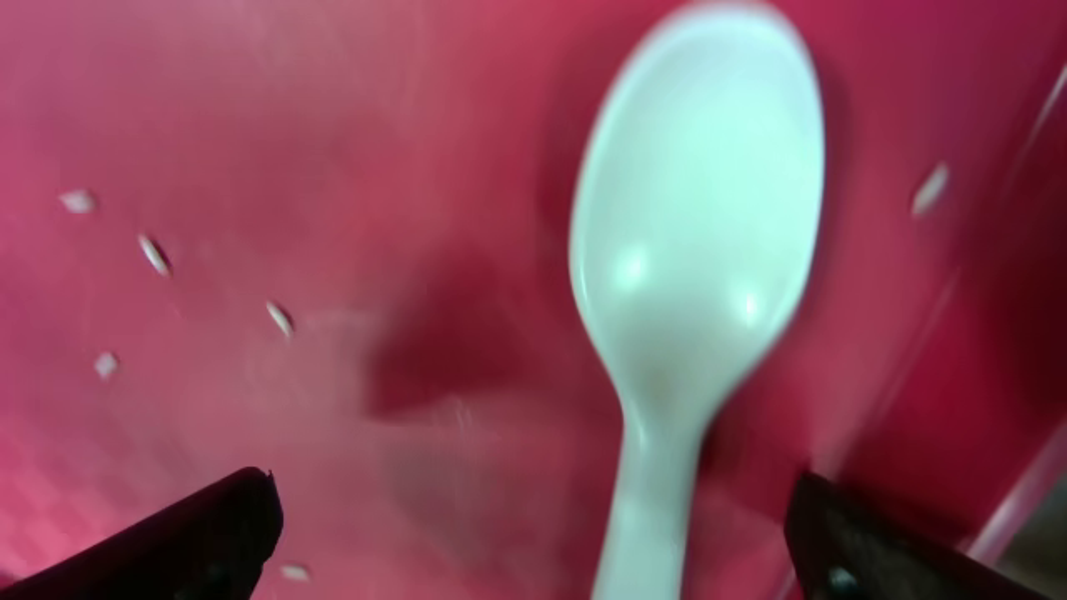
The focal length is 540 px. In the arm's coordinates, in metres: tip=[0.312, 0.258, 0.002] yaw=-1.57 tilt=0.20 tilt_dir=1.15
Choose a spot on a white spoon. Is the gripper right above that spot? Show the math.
White spoon: at (694, 222)
Going straight down, the gripper lands at: (536, 463)
Gap right in the image ≈ 0.023 m
Gap up in the image ≈ 0.050 m
Image right, in the arm's axes = (cos(yaw), sin(yaw)) = (cos(-1.57), sin(-1.57)) = (0.001, -1.000)
Image up, in the arm's axes = (-sin(yaw), cos(yaw)) = (1.000, 0.001)
Move = gap right × image right + gap up × image up = 0.023 × (0.001, -1.000) + 0.050 × (1.000, 0.001) = (0.050, -0.023) m
Goal = tip + move = (0.312, 0.258) + (0.050, -0.023) = (0.362, 0.235) m
Distance to move = √(0.050² + (-0.023)²) = 0.055 m
Lined up (within 0.02 m)? 0.055 ≥ 0.02, so no
